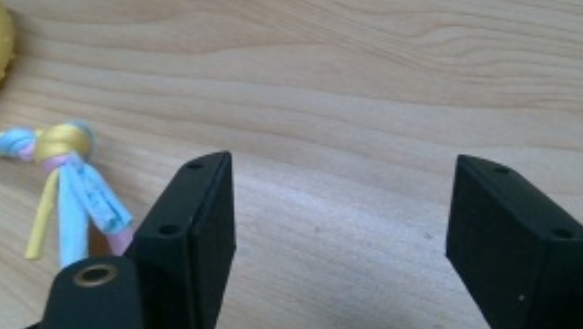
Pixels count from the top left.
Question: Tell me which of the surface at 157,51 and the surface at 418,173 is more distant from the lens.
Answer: the surface at 157,51

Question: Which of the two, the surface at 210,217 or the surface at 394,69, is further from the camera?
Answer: the surface at 394,69

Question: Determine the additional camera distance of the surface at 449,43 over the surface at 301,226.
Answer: around 33 mm

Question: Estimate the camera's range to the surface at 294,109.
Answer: around 171 mm

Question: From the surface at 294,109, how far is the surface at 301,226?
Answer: around 45 mm

